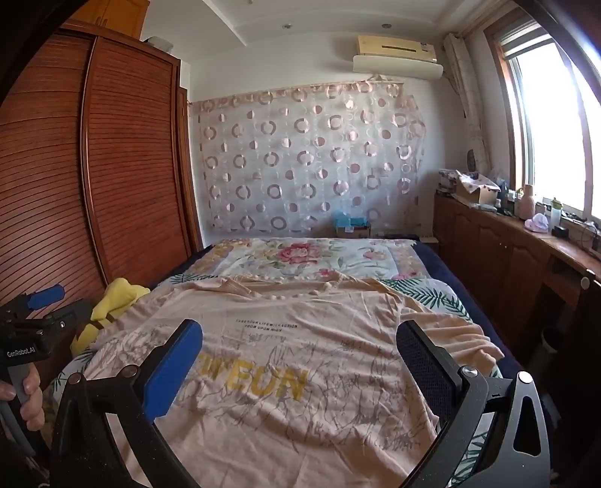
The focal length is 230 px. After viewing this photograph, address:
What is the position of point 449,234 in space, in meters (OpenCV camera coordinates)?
(1.309, -0.196, 1.705)

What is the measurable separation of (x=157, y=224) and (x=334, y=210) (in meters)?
1.528

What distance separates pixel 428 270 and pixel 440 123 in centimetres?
164.7

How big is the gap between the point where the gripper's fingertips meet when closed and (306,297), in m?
0.258

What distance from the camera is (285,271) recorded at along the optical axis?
44.33 inches

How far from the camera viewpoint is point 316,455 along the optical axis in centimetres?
14.8

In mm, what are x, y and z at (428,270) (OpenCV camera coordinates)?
(642, 62, 1029)

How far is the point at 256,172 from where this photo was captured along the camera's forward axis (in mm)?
2091

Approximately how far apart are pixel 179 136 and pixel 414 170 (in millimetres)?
1933

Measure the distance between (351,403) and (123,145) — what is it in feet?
4.060

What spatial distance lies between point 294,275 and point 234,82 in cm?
204.3

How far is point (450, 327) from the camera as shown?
0.878 feet

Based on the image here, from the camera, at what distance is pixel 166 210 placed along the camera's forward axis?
1.179 m

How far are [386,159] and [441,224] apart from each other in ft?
2.567

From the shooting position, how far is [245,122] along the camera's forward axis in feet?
6.317

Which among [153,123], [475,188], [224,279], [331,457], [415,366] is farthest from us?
[475,188]

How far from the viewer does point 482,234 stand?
1222 millimetres

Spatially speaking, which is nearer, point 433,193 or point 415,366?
point 415,366

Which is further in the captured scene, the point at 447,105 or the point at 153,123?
the point at 447,105

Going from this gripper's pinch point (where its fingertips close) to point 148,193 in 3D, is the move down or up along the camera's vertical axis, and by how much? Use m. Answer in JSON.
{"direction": "up", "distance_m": 0.374}

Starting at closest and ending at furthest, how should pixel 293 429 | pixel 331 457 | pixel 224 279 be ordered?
pixel 331 457 → pixel 293 429 → pixel 224 279

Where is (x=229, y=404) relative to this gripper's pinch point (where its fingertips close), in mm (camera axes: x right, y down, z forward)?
(-70, 111, 66)

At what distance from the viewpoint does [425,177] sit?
1.870m

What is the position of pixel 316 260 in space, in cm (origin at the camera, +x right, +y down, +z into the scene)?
(10.0, 1.7, 122.8)

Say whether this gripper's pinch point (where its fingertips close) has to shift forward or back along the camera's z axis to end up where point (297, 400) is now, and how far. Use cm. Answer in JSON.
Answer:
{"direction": "forward", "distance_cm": 7.7}

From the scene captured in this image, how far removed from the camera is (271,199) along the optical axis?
7.108 ft
